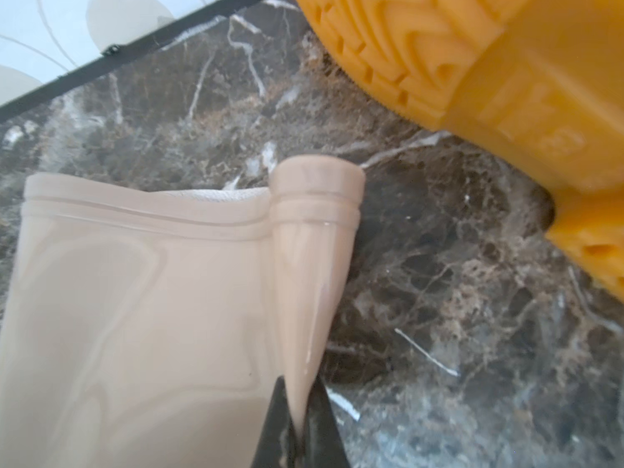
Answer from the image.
Quick one: depth of the spot at pixel (554, 310), in cm? -> 11.2 cm.
Quick one: depth of the spot at pixel (198, 387), in cm? -> 12.8 cm.
Quick one: depth of the spot at pixel (547, 130), in cm? -> 8.5 cm.
Quick one: depth of the spot at pixel (489, 66), in cm? -> 7.9 cm.
Quick one: depth of the spot at pixel (188, 89), in cm? -> 15.2 cm.
Quick one: depth of the spot at pixel (147, 402), in cm? -> 13.0 cm.
Measure the straight-line distance from the spot at pixel (147, 402) to the spot at pixel (547, 130). I need it in cm. -> 18.5 cm.
